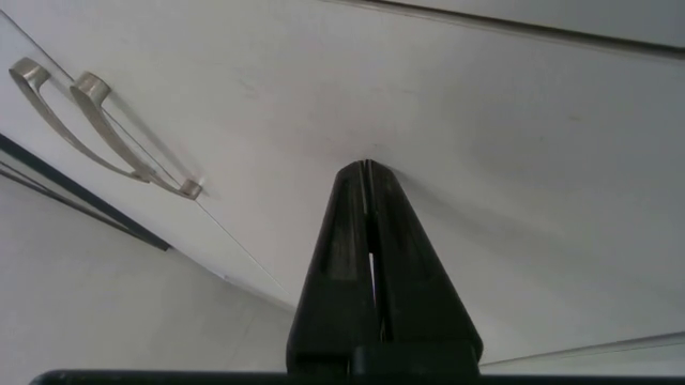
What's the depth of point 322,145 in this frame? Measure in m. In camera coordinates, point 322,145 has a depth of 0.149 m.
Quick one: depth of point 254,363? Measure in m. Measured from the camera, point 254,363 is 0.846 m away.
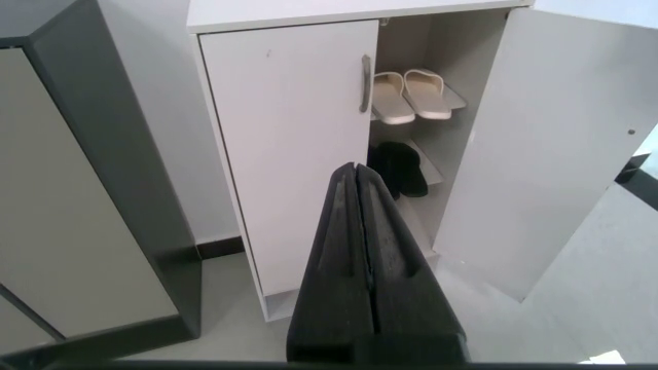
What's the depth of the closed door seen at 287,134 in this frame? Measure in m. In camera coordinates, the closed door seen at 287,134 has a depth of 0.617 m.
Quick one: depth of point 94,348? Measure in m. Measured from the camera, point 94,348 is 0.873 m away.
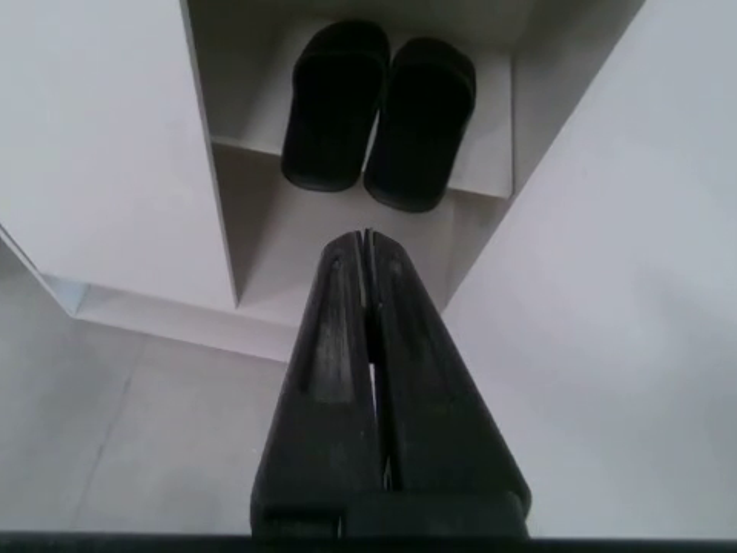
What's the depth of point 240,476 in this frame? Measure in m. In camera coordinates, point 240,476 has a depth of 0.726 m.
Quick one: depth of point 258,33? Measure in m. Measured from the camera, point 258,33 is 0.557 m away.
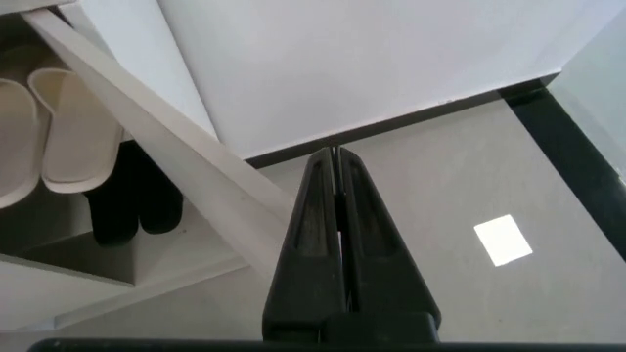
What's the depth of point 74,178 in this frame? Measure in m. In camera coordinates, point 74,178 has a depth of 0.355 m.
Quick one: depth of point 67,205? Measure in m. Measured from the camera, point 67,205 is 0.615 m away.
